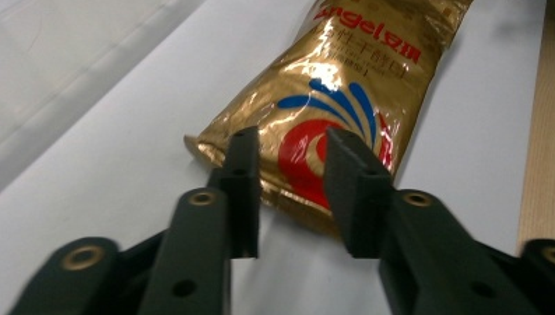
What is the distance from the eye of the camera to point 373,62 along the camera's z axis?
0.16 meters

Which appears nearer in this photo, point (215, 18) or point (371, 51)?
point (371, 51)

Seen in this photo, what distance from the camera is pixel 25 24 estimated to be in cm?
13.6

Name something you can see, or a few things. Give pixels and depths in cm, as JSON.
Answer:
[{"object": "packet", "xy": [340, 81], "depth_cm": 14.9}]

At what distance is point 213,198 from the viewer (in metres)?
0.07

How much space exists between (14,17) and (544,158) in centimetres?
27.3

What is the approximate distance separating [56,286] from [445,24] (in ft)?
0.71

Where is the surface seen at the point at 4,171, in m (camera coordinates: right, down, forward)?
(-0.133, 0.007, 0.144)

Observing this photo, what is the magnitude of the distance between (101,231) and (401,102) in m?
0.15

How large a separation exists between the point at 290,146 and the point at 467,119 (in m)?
0.12

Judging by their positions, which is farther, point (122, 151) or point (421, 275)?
point (122, 151)

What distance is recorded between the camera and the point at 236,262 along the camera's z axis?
128mm

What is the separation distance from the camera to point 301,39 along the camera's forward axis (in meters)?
0.17

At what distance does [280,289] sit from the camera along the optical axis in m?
0.12

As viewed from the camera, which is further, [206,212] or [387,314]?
[387,314]

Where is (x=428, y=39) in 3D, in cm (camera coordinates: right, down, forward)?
(8.7, -6.8, 17.7)

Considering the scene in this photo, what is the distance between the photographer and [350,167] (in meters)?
0.09

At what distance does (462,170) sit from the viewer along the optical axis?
6.32 inches
